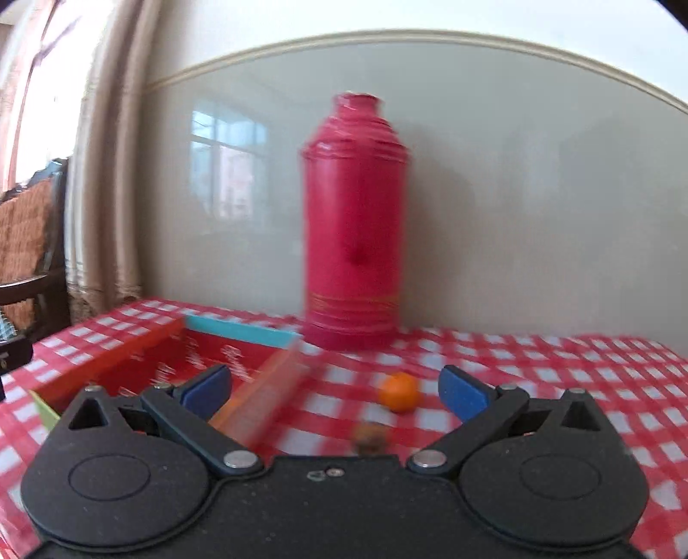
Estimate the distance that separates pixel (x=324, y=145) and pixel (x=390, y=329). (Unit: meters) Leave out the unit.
0.265
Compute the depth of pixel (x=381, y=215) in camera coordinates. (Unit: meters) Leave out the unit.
0.390
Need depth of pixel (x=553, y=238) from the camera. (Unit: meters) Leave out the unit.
0.454
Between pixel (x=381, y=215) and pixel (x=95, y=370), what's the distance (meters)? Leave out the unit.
0.370
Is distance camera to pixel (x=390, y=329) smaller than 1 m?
Yes.
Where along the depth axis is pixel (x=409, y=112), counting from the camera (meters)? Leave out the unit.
0.475
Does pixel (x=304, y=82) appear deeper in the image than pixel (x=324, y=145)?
Yes.
